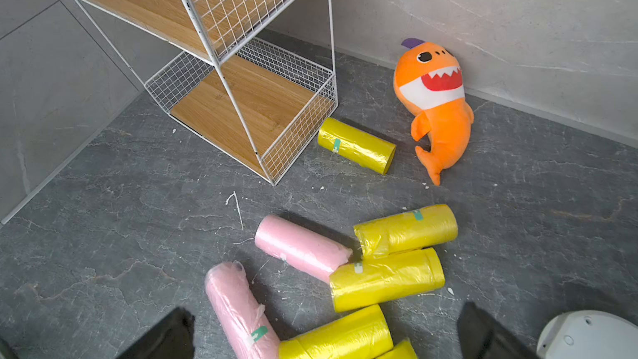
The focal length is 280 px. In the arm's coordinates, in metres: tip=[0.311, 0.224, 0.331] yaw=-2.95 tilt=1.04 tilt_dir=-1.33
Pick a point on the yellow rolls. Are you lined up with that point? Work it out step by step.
Yellow rolls: at (387, 279)
Where the gripper would land, going straight down: (351, 346)
Offset right in the picture ≈ 0.047 m
Offset up in the picture ≈ 0.066 m
Picture right, in the arm's axes = (cos(yaw), sin(yaw)) = (cos(-2.95), sin(-2.95)) = (-0.982, -0.190)
Picture up, in the arm's axes = (-sin(yaw), cos(yaw)) = (0.190, -0.982)
Move = offset right · picture right + offset up · picture up = 0.047 · (-0.982, -0.190) + 0.066 · (0.190, -0.982) = (-0.034, -0.074) m
New position = tip + move = (0.311, 0.224) + (-0.034, -0.074) = (0.277, 0.150) m
Length of the move = √((-0.034)² + (-0.074)²) = 0.081 m
Lined up (within 0.02 m)? 0.081 ≥ 0.02, so no
